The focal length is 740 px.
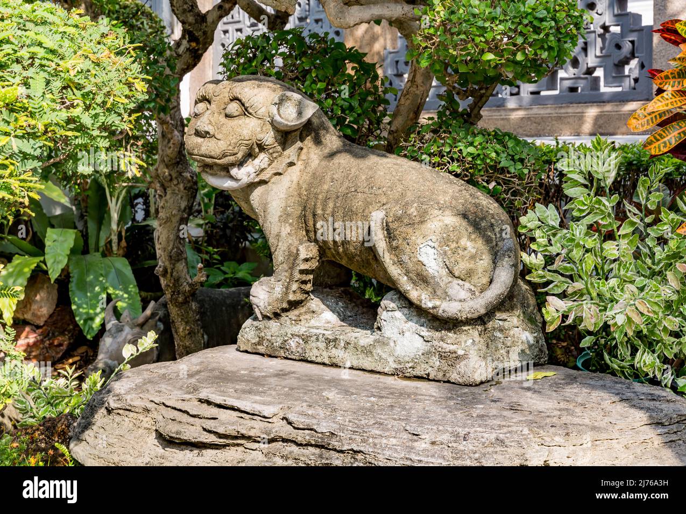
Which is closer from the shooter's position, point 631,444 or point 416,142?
point 631,444

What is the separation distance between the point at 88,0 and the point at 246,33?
367 cm

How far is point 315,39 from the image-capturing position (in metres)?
5.08

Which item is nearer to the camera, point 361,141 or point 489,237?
point 489,237

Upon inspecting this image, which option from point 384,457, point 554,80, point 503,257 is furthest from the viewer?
point 554,80

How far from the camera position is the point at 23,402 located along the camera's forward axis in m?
4.84

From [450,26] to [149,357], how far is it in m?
3.65

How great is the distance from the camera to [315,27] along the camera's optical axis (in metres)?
8.13

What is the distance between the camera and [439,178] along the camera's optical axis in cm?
395

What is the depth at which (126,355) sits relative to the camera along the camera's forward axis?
182 inches

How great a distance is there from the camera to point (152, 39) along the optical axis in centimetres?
533

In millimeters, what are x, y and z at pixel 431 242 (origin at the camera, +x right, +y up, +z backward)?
(444, 72, -3711)

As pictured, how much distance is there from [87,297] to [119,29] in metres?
3.22

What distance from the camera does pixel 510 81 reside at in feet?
15.4

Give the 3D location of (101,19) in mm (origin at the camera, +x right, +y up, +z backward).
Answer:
(-1232, 1211, -3764)

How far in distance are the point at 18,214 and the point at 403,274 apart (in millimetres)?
5031

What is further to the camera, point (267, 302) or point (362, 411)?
point (267, 302)

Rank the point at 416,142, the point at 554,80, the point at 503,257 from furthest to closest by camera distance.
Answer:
1. the point at 554,80
2. the point at 416,142
3. the point at 503,257

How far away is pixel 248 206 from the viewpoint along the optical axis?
14.7ft

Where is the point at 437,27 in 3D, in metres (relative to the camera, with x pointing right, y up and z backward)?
(0.52, 1.26, -4.05)

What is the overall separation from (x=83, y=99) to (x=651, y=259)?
292cm

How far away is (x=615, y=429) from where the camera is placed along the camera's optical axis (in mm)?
3176

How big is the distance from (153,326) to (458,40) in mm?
3611
